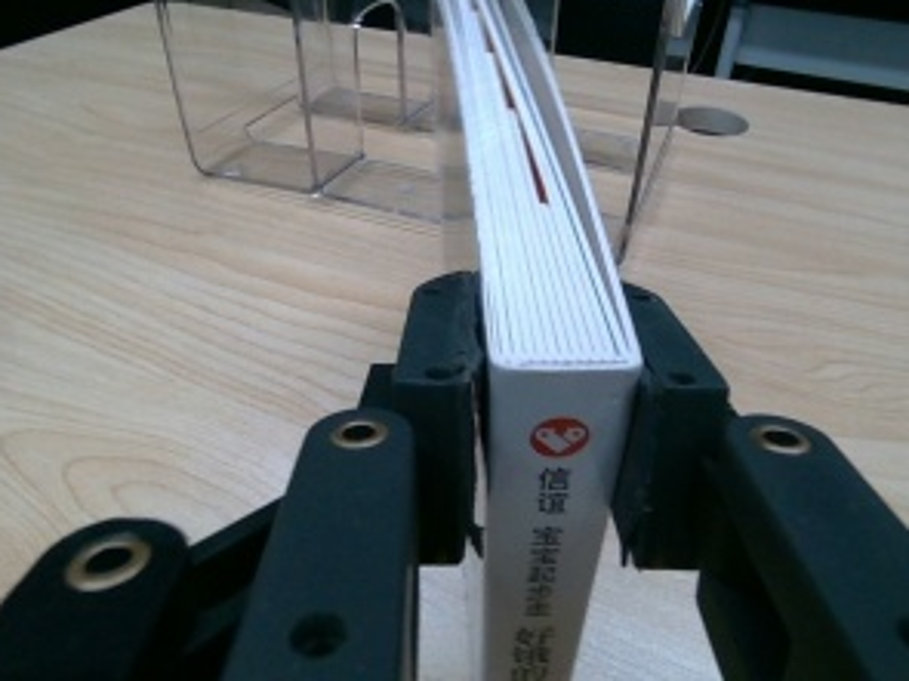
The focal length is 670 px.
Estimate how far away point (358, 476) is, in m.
0.06
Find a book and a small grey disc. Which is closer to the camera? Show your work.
Book: at (534, 232), depth ≈ 9.8 cm
Small grey disc: at (710, 121), depth ≈ 43.9 cm
Compare the depths: 9.8 < 43.9
Closer to the camera: book
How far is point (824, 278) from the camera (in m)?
0.30
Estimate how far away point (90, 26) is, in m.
0.60
